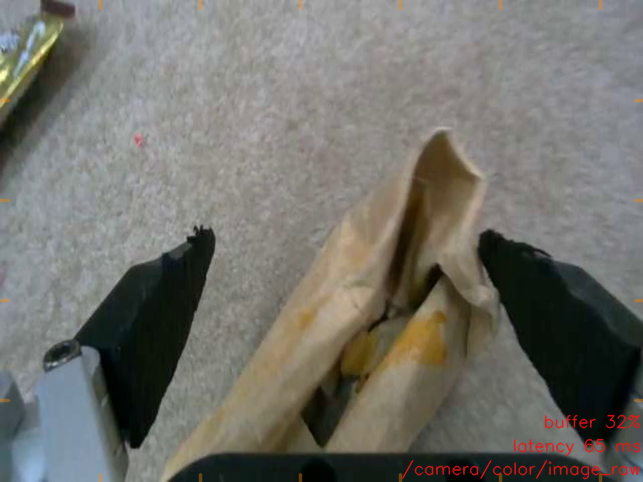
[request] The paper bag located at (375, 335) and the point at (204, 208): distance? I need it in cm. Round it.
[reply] 11cm
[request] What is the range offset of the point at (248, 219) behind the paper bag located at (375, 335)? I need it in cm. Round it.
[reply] 5cm
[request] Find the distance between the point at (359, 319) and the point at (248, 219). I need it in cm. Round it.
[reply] 8cm
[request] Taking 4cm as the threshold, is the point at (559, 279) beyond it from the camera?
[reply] Yep
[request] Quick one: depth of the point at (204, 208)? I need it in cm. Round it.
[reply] 18cm
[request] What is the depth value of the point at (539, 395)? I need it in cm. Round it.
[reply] 14cm
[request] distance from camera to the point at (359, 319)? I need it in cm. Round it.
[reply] 11cm
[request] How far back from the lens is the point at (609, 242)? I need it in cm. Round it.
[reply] 15cm
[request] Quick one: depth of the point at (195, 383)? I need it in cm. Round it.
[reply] 15cm
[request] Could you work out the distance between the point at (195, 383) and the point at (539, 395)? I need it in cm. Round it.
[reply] 15cm
